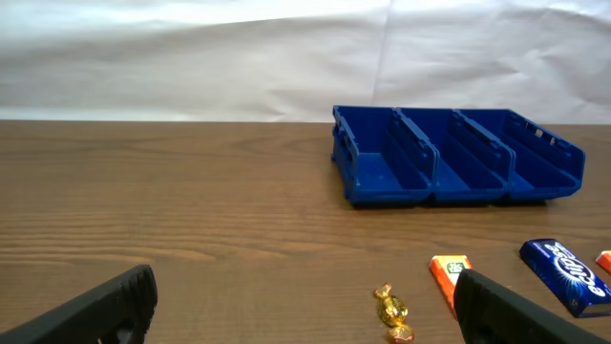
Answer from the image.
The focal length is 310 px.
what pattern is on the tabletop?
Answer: brown wood grain
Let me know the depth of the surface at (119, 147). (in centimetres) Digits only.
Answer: 50.6
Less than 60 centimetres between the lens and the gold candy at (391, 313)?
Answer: yes
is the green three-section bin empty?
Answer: The three-section bin is blue, not green, and it looks empty.
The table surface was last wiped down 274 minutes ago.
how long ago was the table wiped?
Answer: The table was wiped 274 minutes ago.
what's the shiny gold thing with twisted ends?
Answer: a wrapped candy
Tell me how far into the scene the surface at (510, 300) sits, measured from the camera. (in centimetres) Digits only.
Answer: 7.1
